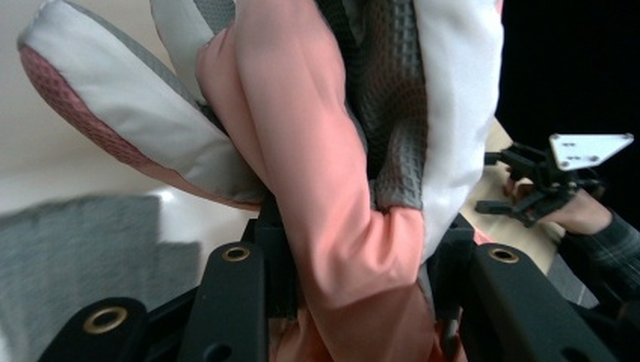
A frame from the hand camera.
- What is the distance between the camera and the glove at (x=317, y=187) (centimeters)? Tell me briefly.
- Somewhere near 6.7 centimeters.
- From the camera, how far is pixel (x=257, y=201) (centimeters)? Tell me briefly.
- Looks like 9.6 centimeters.
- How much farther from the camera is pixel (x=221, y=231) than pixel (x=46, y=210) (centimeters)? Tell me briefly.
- Just about 5.6 centimeters.
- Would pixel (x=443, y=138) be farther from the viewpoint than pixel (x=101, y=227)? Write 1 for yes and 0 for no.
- 0
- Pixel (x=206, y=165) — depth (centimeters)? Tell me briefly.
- Close to 8.5 centimeters.
